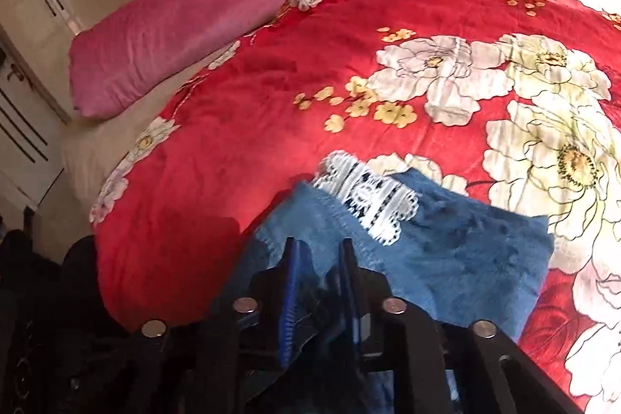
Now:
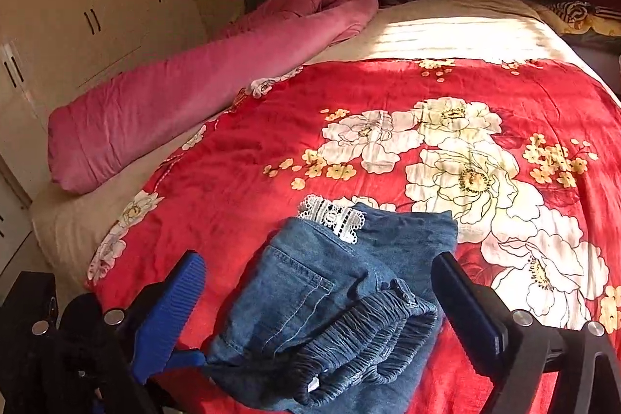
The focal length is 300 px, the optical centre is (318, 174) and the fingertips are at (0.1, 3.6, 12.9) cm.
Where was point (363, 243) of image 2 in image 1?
[407, 243]
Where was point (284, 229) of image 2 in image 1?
[286, 201]
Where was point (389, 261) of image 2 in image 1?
[441, 283]
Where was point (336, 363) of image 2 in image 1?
out of view
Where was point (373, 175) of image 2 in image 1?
[440, 127]
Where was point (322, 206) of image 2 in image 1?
[353, 172]
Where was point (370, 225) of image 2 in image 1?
[424, 217]
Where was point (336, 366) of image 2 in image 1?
out of view
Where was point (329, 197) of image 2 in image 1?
[372, 152]
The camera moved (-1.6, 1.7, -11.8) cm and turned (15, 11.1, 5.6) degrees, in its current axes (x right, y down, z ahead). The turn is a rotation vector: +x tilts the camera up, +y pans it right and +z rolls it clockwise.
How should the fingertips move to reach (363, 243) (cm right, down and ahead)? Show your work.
Match in image 1: (407, 243)
Lens distortion: small
Corrected for the turn = (407, 243) rotated by (-15, -11.1, -5.6) degrees = (362, 321)
Shift in y = 321 - 243 = 78 px
Pixels from centre = 321 - 174 = 147 px
Depth = (focal length * move down - pixels from centre * move ahead) / shift = (300 * 1.7 - 147 * (-11.8)) / 78 = (510 - (-1734.6)) / 78 = 2244.6 / 78 = 28.8 cm
Right of the camera ~ 4.5 cm
Down from the camera ~ 6.8 cm
From the fingertips = (right, down, depth) - fingertips = (4.5, 6.8, 28.8) - (0.1, 3.6, 12.9) = (4.4, 3.2, 15.9) cm
Would the fingertips close on that exact spot? no
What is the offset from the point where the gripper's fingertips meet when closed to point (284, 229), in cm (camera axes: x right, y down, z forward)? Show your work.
Match in image 1: (286, 201)
Lens distortion: small
Corrected for the turn = (286, 201) rotated by (-15, -11.1, -5.6) degrees = (228, 294)
Shift in y = 294 - 229 = 65 px
Pixels from centre = 294 - 174 = 120 px
Depth = (focal length * move down - pixels from centre * move ahead) / shift = (300 * 1.7 - 120 * (-11.8)) / 65 = (510 - (-1416)) / 65 = 1926 / 65 = 29.6 cm
Right of the camera = (x - centre x) * depth / focal length = (284 - 318) * 29.6 / 300 = -3.4 cm
Down from the camera = (y - centre y) * depth / focal length = (229 - 174) * 29.6 / 300 = 5.4 cm
From the fingertips = (right, down, depth) - fingertips = (-3.4, 5.4, 29.6) - (0.1, 3.6, 12.9) = (-3.5, 1.8, 16.7) cm
Would the fingertips close on that exact spot? no
